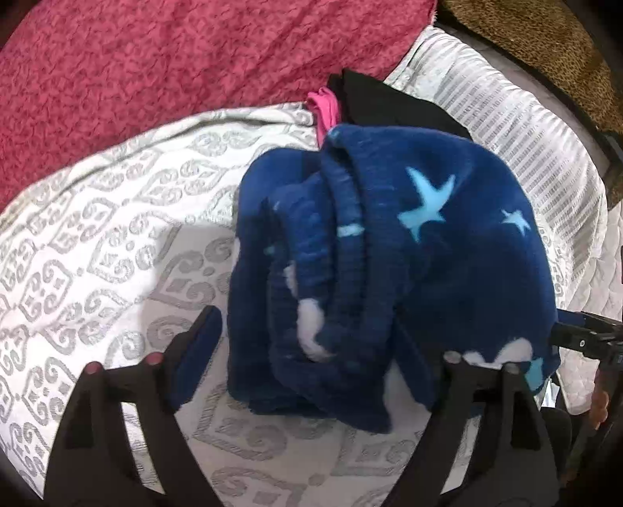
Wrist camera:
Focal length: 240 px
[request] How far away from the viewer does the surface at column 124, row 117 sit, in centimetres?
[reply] I'd say 22.6 cm.
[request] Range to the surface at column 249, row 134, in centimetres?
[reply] It's about 28.4 cm away.
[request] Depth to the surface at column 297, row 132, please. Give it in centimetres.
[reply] That's 31.7 cm.
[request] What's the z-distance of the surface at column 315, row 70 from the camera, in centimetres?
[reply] Its depth is about 33.4 cm.
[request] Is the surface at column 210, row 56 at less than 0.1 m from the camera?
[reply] no
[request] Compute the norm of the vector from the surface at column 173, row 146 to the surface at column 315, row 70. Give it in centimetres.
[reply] Around 27.5 cm.
